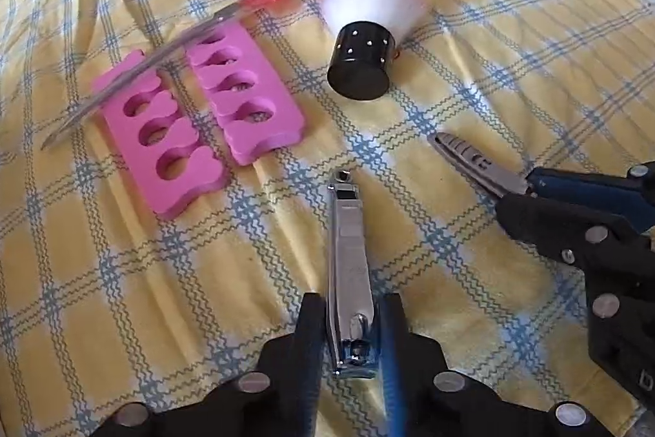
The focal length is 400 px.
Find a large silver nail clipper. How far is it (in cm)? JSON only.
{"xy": [348, 275], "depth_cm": 12.0}
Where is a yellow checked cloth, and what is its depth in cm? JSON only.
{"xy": [481, 62], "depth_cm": 18.7}
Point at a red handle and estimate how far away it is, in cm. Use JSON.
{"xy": [185, 42], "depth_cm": 17.1}
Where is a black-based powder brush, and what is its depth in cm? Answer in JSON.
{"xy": [365, 29], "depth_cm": 15.7}
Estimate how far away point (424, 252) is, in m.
0.14
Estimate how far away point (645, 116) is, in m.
0.18
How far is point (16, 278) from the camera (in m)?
0.12
